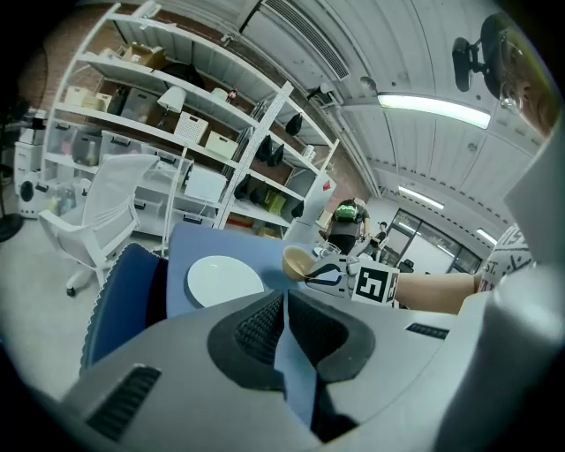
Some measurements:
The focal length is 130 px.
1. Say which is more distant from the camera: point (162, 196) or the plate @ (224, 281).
Point (162, 196).
